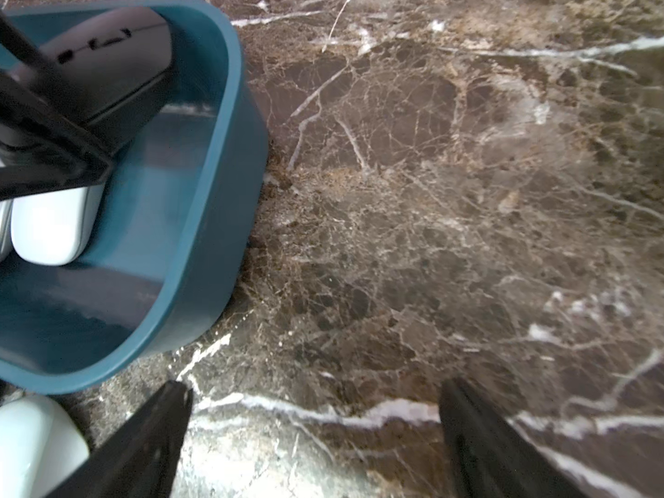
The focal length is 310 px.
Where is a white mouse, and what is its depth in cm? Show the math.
Pixel: (52, 218)
Endpoints: (11, 235), (93, 223)
Span in pixels = sqrt((93 - 11)^2 + (235 - 223)^2) = 83 px
Real span: about 5.5 cm
Depth = focal length * real span / span in pixels = 310 * 5.5 / 83 = 20.5 cm
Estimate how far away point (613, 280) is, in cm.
13.1
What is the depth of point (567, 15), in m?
0.17
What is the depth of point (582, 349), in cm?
12.8
